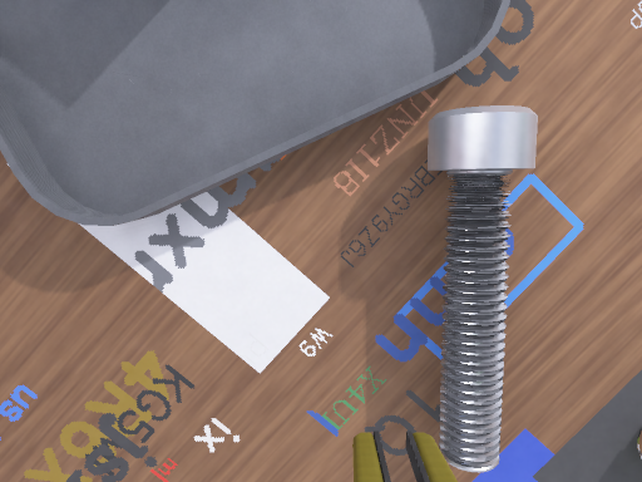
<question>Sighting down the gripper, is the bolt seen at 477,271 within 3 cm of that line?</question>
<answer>Nope.</answer>
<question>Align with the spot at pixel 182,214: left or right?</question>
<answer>Left.</answer>
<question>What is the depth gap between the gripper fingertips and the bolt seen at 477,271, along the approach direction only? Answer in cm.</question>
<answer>~3.1 cm.</answer>
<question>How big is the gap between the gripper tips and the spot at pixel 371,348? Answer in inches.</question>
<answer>~2.1 in.</answer>
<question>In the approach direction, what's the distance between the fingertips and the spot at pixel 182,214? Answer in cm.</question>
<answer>~5.3 cm.</answer>
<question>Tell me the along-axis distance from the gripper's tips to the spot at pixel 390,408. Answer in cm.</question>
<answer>~5.2 cm.</answer>
